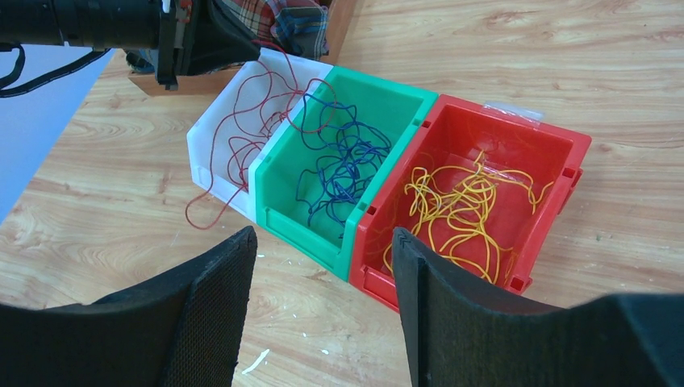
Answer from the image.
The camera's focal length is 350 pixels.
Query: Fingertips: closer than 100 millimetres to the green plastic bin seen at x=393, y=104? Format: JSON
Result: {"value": false}
